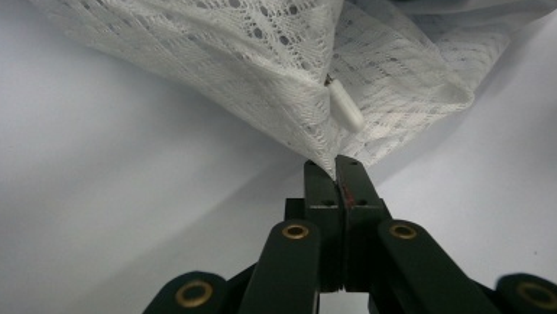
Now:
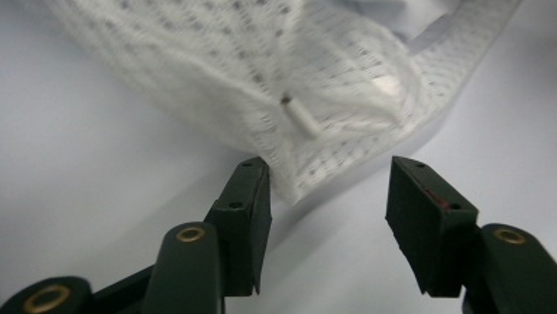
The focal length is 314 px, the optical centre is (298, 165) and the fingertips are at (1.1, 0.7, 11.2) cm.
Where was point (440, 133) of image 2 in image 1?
[454, 135]
